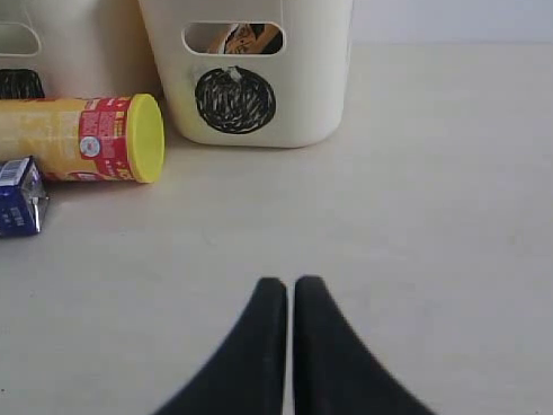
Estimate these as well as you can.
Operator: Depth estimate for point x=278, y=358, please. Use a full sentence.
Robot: Along the camera's viewing axis, point x=278, y=358 is 8.6 centimetres out.
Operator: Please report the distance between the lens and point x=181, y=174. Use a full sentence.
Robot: Measured from the camera, point x=181, y=174 is 46.8 centimetres away.
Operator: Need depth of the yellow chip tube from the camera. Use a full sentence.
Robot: The yellow chip tube appears at a camera distance of 42.4 centimetres.
